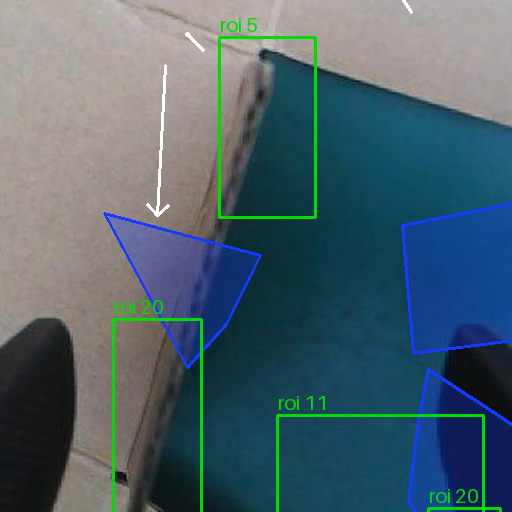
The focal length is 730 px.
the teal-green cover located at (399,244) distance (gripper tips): 4.7 cm
